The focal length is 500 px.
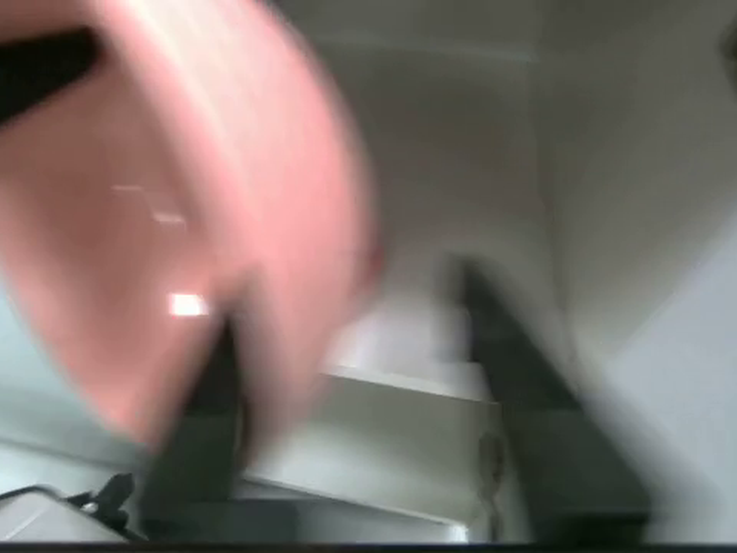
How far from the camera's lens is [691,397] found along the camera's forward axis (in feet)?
0.730

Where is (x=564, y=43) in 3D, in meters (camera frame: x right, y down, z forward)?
(0.184, -0.219, 0.480)

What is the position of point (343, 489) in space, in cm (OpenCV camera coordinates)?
(-2.8, 24.1, 55.9)

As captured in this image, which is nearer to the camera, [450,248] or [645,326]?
[645,326]

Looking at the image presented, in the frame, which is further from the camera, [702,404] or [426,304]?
[426,304]

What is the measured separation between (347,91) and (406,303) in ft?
0.936

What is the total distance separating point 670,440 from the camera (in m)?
0.234

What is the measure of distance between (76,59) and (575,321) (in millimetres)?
324

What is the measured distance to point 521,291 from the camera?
392mm

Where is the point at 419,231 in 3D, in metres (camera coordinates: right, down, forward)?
(0.044, -0.038, 0.426)

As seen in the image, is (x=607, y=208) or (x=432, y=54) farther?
(x=432, y=54)

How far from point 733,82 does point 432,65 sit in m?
0.418

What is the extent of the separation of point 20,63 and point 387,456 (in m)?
0.542

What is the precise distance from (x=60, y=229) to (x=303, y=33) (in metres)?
0.518

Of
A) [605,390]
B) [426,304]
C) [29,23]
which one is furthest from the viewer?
[426,304]

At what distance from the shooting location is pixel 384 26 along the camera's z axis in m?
0.619

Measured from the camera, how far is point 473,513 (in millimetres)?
536

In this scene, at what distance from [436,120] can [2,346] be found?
1.470ft

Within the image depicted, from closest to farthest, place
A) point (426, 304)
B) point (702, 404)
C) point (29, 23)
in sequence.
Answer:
point (29, 23), point (702, 404), point (426, 304)

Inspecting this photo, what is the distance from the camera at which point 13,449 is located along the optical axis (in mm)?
677

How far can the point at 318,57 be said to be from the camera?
589mm

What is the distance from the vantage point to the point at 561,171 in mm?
427

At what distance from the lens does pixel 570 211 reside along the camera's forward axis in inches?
15.44
